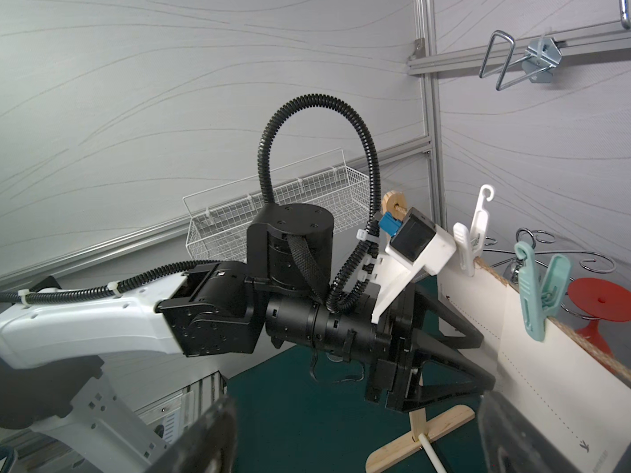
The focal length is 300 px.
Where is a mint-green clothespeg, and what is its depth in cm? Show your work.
Position in the image: (539, 295)
Opposite edges: (519, 292), (567, 287)
Span in the image = sqrt((567 - 519)**2 + (292 - 287)**2) = 48 px
Physical span ~ 3.0 cm
Distance from the camera = focal length * physical span / span in the image = 300 * 3.0 / 48 = 18.8 cm
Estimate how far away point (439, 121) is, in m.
0.79
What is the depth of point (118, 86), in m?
0.51
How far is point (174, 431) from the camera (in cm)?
66.9
